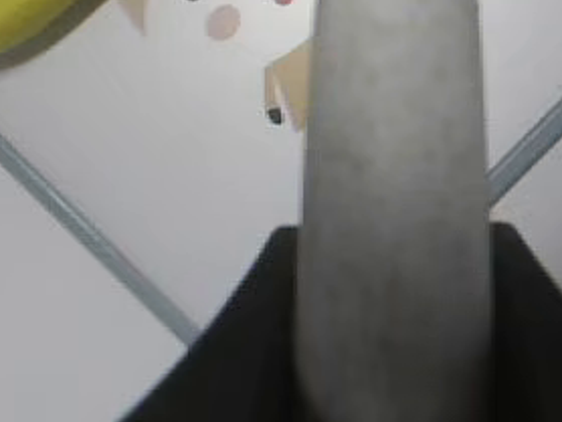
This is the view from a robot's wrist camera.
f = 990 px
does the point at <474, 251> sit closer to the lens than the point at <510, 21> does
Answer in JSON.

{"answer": true}

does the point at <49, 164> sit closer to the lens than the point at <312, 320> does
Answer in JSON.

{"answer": false}

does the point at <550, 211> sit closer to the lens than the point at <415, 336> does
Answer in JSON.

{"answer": false}

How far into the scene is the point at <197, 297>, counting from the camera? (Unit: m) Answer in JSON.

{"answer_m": 0.358}

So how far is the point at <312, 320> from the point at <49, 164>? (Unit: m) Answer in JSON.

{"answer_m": 0.289}

